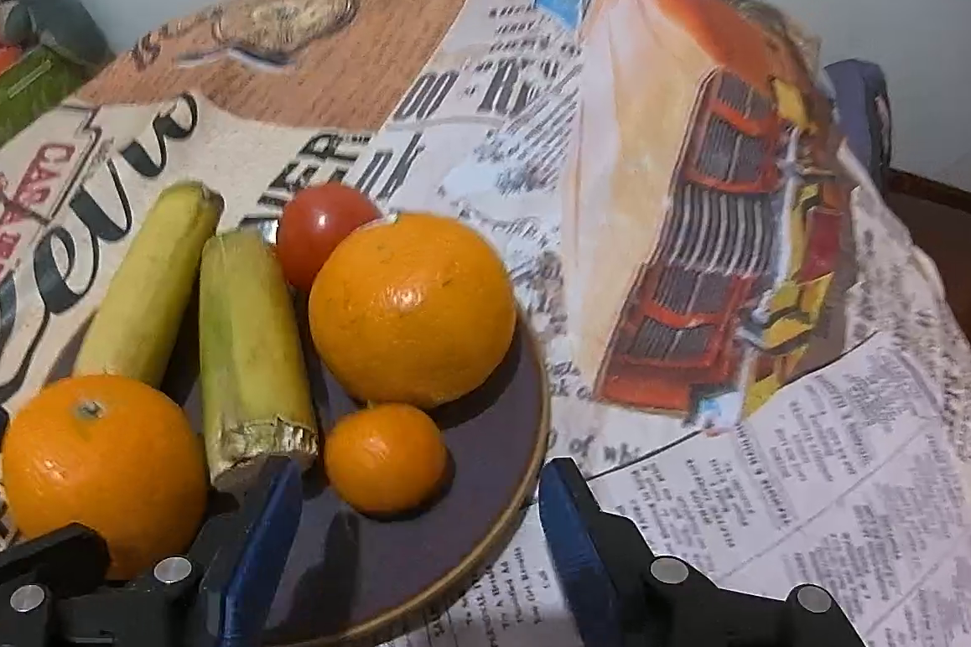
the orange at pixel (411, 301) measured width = 6.3cm
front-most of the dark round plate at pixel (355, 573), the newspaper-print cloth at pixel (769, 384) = the dark round plate
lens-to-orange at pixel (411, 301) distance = 14.6cm
